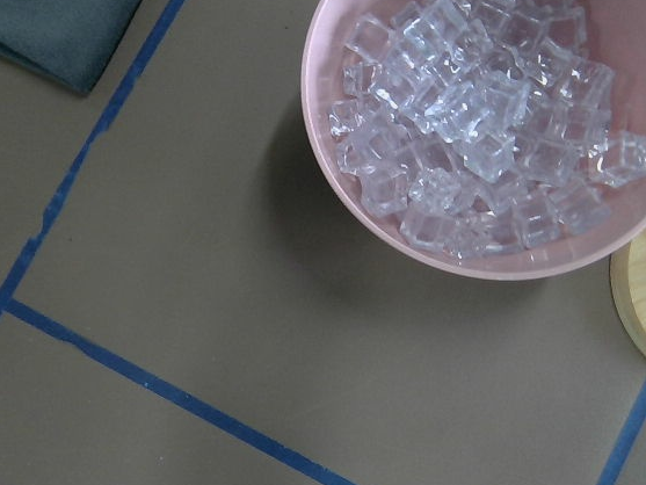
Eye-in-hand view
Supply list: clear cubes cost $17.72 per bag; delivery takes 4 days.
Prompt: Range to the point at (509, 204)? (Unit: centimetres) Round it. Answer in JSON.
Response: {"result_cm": 31}

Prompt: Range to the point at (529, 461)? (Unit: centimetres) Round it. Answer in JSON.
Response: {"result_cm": 35}

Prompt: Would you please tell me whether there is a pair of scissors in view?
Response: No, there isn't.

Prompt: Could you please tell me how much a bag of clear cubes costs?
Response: A bag of clear cubes costs $17.72.

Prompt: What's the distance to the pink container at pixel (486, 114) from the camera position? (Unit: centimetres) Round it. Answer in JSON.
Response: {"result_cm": 30}

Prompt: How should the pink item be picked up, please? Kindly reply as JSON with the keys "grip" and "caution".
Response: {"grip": "Hold it gently by the rim or sides and keep it level", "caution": "Move slowly so the loose clear cubes inside do not spill"}

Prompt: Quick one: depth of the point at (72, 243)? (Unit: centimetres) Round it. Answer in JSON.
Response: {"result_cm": 36}

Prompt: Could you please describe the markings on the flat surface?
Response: The grey-brown surface is marked with straight blue lines that look like strips of tape.

